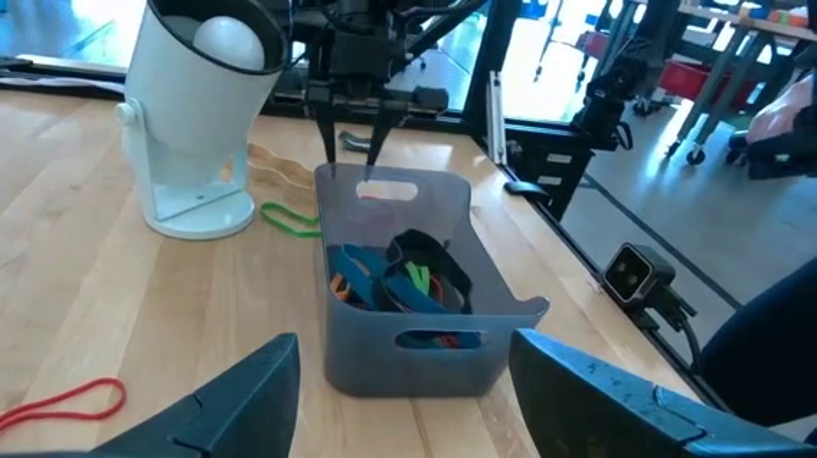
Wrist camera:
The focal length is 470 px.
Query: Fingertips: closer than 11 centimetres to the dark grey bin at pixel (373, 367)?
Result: No.
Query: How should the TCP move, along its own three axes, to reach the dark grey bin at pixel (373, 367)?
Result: 0.2 centimetres left, then 10.6 centimetres down, then 15.8 centimetres forward.
